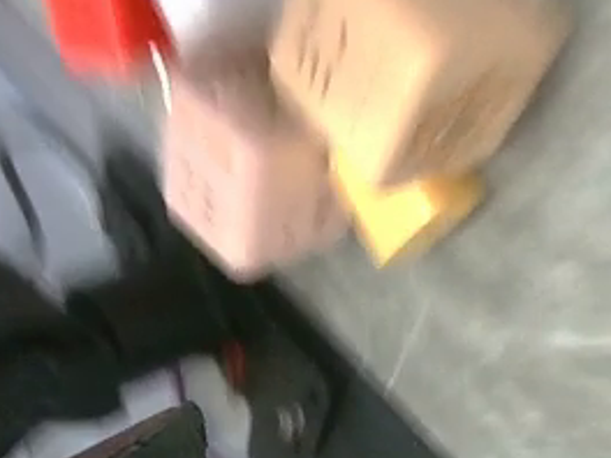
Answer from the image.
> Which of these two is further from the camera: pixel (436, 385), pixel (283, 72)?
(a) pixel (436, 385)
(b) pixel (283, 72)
(a) pixel (436, 385)
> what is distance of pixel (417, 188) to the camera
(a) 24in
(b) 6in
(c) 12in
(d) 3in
(c) 12in
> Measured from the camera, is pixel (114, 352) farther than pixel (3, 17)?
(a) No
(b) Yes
(a) No
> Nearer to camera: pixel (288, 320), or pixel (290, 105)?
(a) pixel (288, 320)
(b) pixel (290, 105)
(b) pixel (290, 105)
